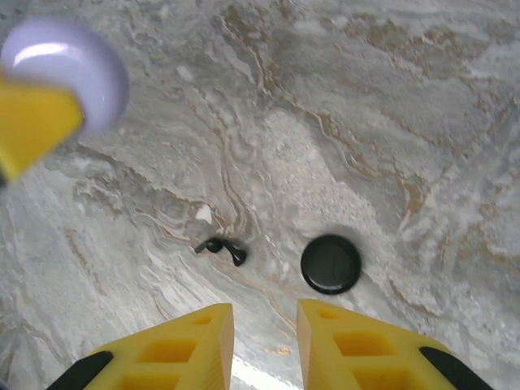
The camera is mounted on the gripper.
**Estimate the distance from the camera to the earbud located at (214, 244). Roughly is fine.**
It's 31 centimetres away.

**Test: the black disc width greater than 2 centimetres?**
yes

